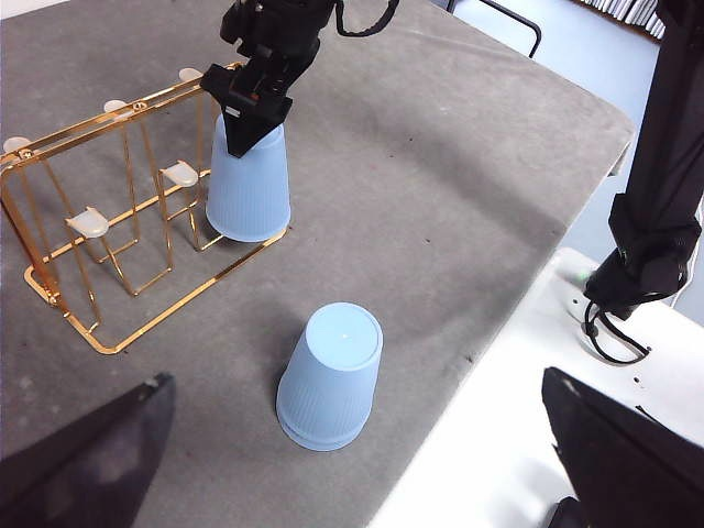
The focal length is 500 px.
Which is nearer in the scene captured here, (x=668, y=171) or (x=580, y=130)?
(x=668, y=171)

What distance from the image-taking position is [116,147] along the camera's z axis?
0.606 meters

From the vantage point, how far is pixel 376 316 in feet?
1.739

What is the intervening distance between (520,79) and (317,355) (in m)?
0.739

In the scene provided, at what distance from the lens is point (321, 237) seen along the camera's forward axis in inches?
22.92

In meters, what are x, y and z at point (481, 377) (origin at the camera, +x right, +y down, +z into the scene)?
(0.123, 0.115, 0.508)

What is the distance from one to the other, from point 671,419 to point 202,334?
480 millimetres

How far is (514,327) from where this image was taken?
1.817 feet

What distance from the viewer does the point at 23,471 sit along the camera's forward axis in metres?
0.079

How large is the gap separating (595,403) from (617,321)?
54.5cm

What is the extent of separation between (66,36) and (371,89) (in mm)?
447

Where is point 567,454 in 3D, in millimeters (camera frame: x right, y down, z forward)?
(45, 42, 109)

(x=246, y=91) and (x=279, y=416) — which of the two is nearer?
(x=246, y=91)

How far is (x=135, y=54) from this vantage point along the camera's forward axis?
2.376ft

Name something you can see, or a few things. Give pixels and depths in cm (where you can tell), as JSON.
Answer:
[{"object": "black arm column", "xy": [660, 165], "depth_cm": 44.1}, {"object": "white ledge", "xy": [517, 375], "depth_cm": 51.8}, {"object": "cupholder", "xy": [111, 253]}]

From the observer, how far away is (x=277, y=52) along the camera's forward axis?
15.10 inches

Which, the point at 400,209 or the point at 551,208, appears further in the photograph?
the point at 551,208

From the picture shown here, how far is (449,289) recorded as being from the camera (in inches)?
22.46
